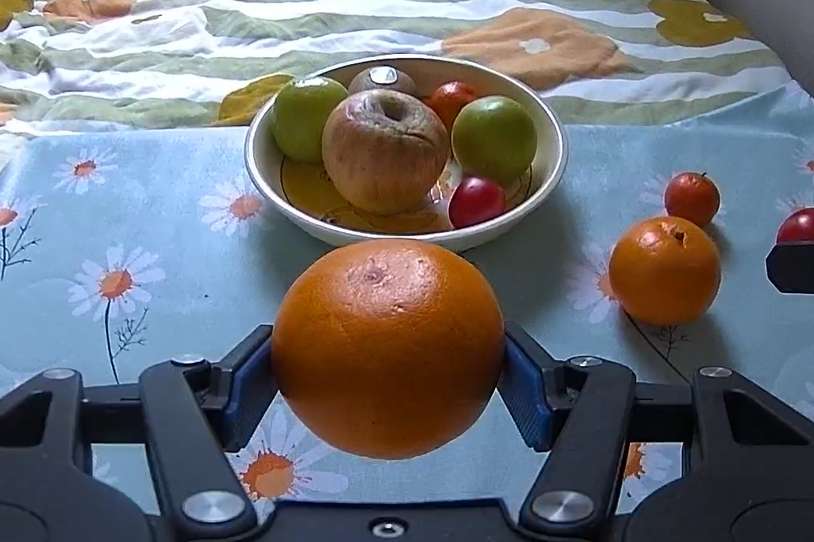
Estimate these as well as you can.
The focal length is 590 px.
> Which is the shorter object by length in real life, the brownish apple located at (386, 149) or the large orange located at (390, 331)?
the large orange
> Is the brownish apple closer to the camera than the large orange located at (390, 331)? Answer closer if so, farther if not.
farther
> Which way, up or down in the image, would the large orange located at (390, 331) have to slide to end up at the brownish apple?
up
